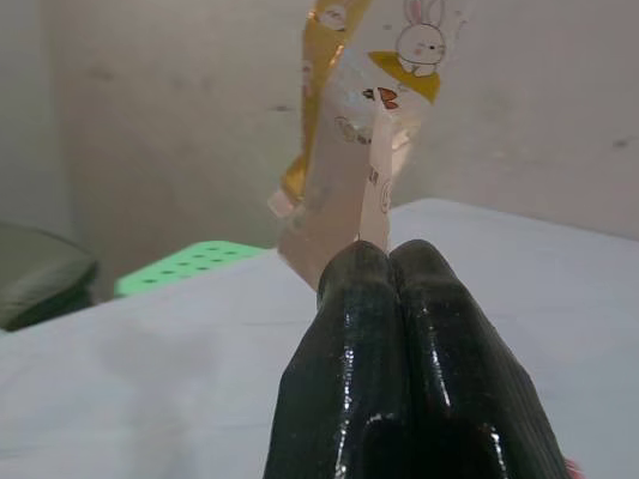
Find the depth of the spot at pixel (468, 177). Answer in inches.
About 32.0 inches.
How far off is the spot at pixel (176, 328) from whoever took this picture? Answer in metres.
Estimated at 0.362 metres.
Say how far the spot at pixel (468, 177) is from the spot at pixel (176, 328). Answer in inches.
My estimate is 23.6 inches.
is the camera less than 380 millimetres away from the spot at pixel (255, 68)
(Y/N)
N
